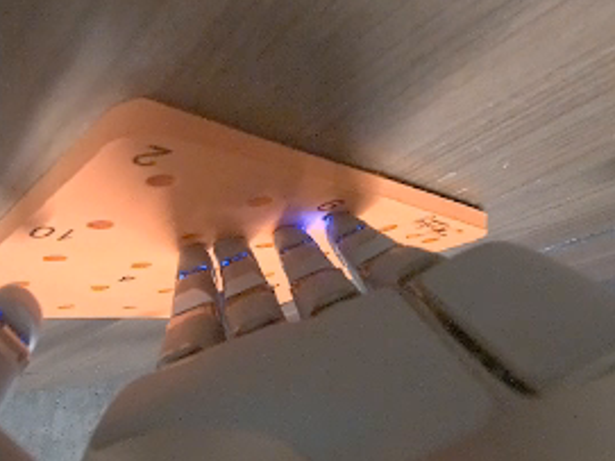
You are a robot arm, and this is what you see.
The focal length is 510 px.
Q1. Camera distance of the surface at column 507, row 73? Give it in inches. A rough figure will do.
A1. Roughly 4 inches.

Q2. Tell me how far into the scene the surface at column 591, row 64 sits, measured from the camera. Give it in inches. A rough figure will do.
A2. Roughly 4 inches.

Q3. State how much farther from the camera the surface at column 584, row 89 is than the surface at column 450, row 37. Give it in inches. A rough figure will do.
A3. Roughly 1 inch.

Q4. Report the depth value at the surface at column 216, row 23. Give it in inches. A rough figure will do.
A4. Roughly 3 inches.

